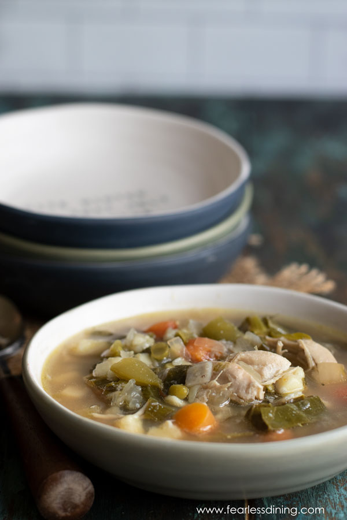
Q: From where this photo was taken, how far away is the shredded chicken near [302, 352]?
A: 46.6 centimetres
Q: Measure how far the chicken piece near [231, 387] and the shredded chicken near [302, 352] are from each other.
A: 4.8 centimetres
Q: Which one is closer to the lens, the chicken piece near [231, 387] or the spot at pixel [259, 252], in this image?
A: the chicken piece near [231, 387]
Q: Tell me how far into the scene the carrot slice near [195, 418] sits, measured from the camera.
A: 41.5 centimetres
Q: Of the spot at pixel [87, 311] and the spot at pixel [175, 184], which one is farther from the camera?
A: the spot at pixel [175, 184]
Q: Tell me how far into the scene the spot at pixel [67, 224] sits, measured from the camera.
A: 53.7 centimetres
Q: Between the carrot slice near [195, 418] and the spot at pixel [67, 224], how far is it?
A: 16.2 centimetres
